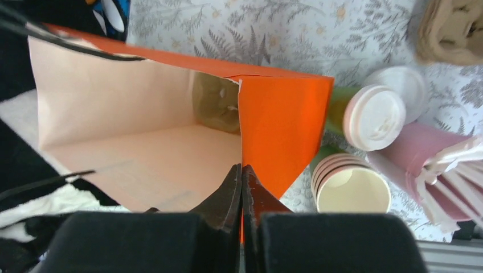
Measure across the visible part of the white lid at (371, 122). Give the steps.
Real size: about 8.0 cm
Opposite edges: (359, 148), (388, 88)
Size in pixels = sqrt((388 - 359)^2 + (148 - 88)^2) = 67 px
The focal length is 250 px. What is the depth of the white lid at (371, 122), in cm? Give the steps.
Depth = focal length * real size / size in pixels = 250 * 8.0 / 67 = 29.9 cm
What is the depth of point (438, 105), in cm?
41.5
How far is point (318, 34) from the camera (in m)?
0.408
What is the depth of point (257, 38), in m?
0.419
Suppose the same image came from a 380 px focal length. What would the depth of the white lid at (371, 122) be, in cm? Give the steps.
Depth = focal length * real size / size in pixels = 380 * 8.0 / 67 = 45.4 cm
